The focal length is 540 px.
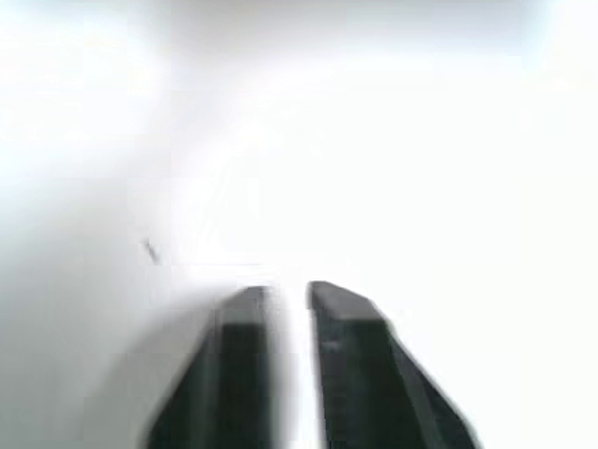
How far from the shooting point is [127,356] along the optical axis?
0.329 feet

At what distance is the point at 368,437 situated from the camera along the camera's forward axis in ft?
0.216

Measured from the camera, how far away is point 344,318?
8.0 centimetres

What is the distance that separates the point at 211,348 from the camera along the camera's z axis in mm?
75

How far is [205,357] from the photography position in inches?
2.91

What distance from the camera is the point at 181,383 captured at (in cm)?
7.2

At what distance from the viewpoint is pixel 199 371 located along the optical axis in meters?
0.072

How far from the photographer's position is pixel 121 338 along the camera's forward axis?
0.101 metres
